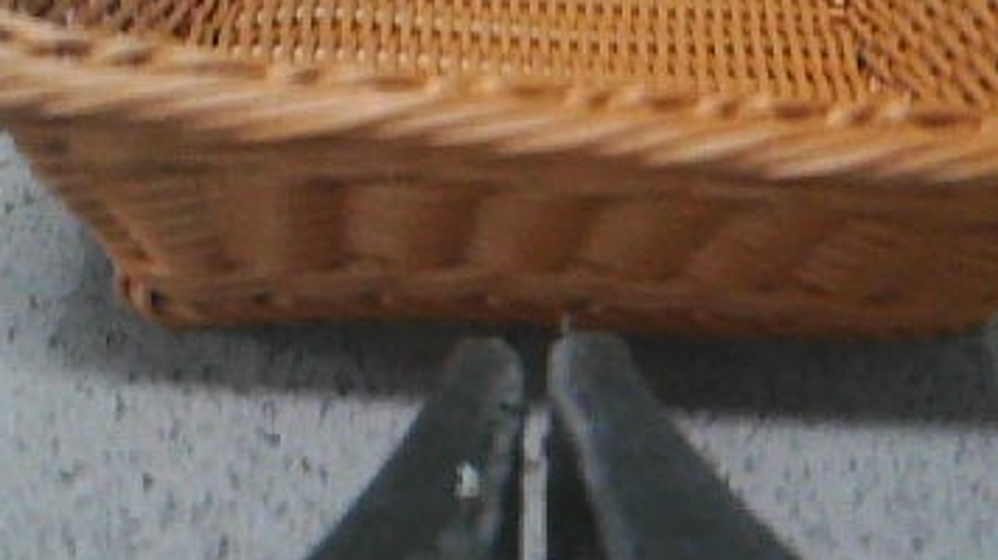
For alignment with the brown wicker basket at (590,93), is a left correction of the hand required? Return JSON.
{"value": false}
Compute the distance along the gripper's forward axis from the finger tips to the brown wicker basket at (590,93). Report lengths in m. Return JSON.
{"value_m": 0.106}
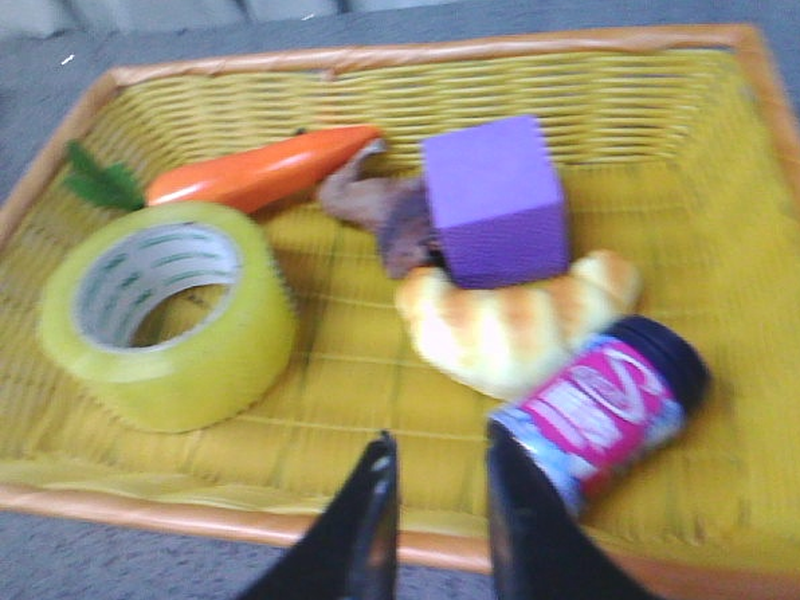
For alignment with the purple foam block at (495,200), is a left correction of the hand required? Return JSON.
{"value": false}
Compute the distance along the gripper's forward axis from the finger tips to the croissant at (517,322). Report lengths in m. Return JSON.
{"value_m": 0.164}
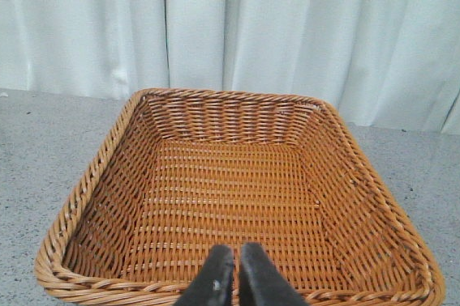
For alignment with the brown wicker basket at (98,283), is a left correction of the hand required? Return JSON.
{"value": true}
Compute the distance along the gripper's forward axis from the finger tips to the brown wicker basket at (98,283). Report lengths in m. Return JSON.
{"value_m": 0.081}
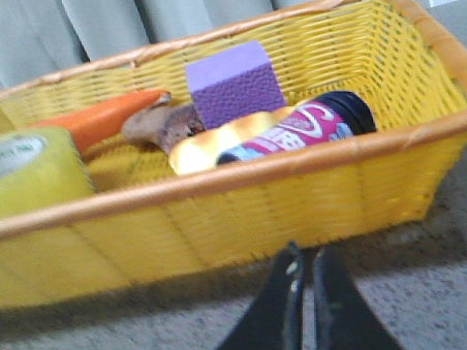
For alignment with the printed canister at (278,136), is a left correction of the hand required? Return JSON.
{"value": true}
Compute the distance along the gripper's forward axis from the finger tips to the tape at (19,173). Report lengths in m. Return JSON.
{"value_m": 0.181}
